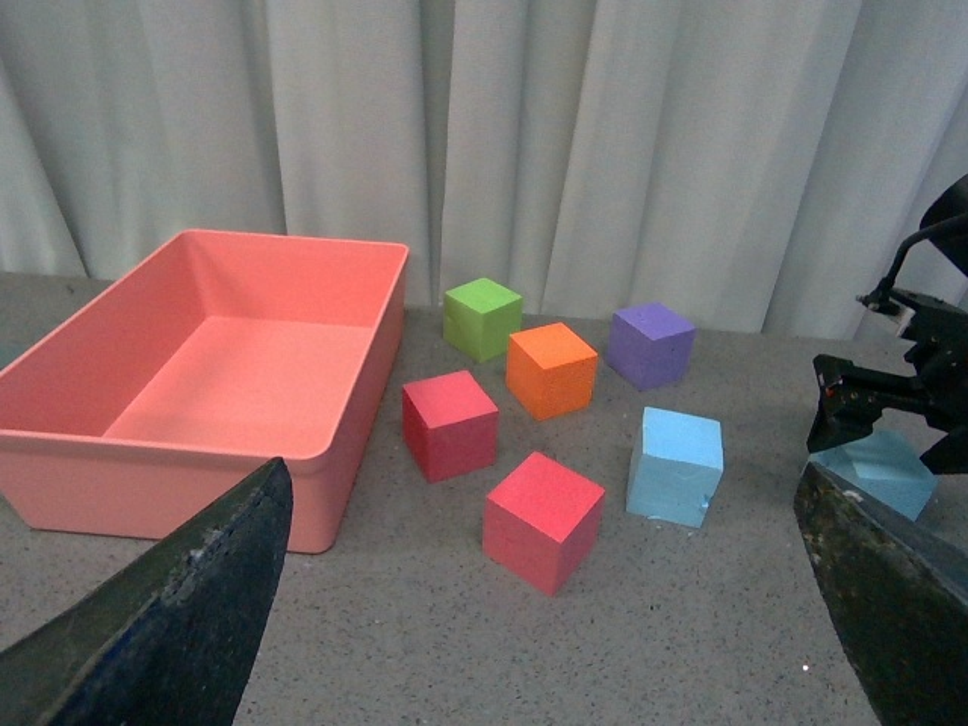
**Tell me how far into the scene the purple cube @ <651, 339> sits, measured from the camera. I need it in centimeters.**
Somewhere near 58.1 cm.

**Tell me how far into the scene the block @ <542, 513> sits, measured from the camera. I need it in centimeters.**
Somewhere near 39.2 cm.

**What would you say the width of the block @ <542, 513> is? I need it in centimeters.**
That'd be about 8.1 cm.

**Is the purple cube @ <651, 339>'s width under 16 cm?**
yes

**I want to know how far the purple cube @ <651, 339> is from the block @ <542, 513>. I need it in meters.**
~0.257 m

